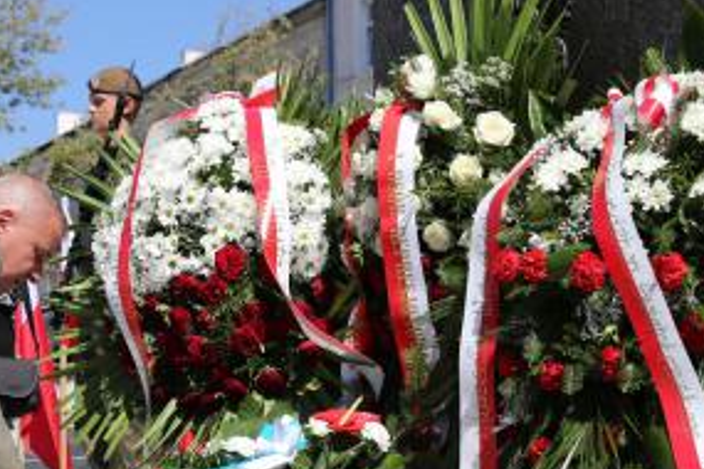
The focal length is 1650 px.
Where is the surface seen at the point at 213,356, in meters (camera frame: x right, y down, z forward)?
(-0.44, 0.39, 5.19)

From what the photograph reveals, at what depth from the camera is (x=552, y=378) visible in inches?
164

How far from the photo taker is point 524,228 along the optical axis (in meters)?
4.41

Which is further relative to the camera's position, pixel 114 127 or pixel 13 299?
pixel 13 299

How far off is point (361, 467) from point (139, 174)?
1.38 meters

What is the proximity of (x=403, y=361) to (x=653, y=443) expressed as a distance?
37.8 inches

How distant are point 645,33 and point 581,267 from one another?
140 cm

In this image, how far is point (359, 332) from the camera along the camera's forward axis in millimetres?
5142

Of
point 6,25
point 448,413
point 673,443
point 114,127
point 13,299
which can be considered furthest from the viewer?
point 6,25

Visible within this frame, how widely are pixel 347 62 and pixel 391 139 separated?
25684 mm

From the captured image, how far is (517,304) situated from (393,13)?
8.09 feet

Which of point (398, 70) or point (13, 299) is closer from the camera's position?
point (398, 70)

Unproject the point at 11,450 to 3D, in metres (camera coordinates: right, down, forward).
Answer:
(-0.78, 0.49, 3.74)

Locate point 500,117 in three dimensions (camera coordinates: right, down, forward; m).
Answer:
(0.43, -0.34, 4.85)

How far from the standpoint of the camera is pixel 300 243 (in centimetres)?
516

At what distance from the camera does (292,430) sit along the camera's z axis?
15.3 feet

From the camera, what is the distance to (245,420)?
16.5ft

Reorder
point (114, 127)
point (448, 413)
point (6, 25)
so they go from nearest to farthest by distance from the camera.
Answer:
point (448, 413) < point (114, 127) < point (6, 25)

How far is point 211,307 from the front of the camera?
5226 millimetres

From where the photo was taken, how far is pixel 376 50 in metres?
6.53

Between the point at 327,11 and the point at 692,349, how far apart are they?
28272 mm

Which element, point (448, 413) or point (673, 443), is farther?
point (448, 413)

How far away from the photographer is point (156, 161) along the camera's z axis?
18.1 ft
